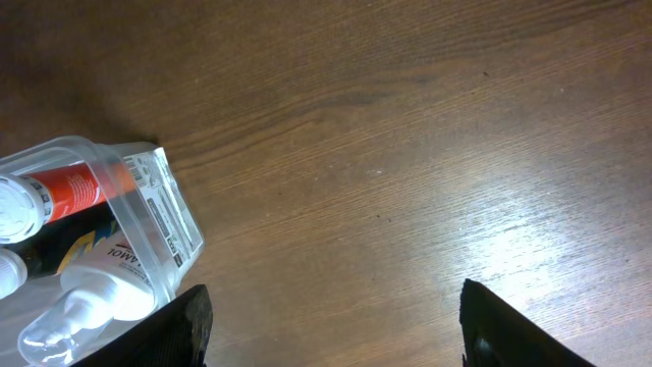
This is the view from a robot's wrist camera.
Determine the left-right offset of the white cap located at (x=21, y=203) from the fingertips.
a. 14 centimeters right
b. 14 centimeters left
b
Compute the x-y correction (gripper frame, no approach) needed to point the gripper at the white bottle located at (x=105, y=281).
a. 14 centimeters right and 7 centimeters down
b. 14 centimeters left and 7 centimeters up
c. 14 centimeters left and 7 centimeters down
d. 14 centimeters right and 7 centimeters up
c
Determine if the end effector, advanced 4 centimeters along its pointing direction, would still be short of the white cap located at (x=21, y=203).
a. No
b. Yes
b
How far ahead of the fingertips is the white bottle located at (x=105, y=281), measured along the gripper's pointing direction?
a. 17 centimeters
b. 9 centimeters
b
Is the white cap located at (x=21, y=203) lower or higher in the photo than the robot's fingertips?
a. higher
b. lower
a
